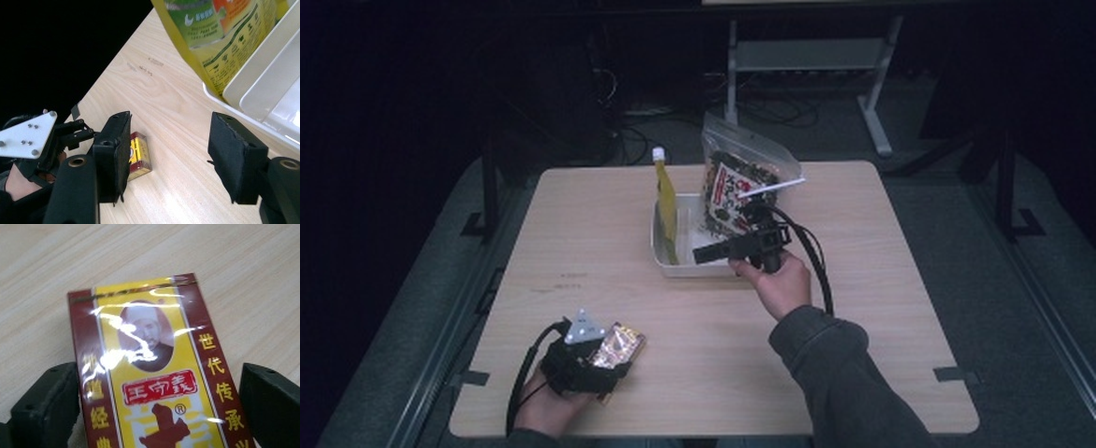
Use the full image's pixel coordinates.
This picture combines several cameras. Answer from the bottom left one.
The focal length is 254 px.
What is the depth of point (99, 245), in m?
0.153
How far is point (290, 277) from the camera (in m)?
0.148
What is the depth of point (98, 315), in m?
0.107
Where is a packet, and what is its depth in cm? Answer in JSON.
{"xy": [164, 399], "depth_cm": 9.6}
